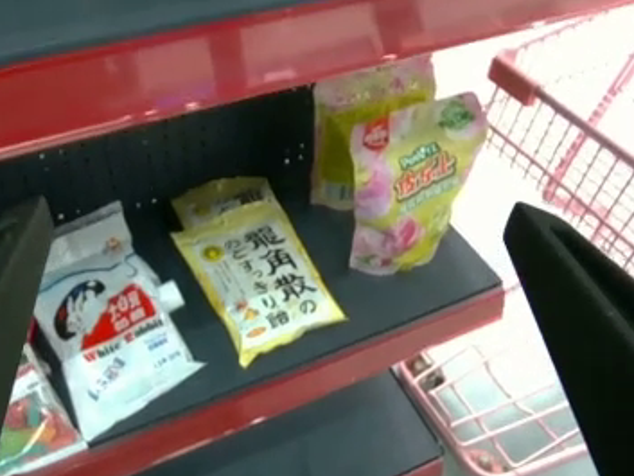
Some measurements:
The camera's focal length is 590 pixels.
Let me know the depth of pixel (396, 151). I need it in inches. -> 25.2 in
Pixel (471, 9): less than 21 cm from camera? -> No
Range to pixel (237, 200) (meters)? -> 0.763 m
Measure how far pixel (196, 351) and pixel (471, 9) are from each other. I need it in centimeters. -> 42.9 cm
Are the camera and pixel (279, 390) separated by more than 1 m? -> No
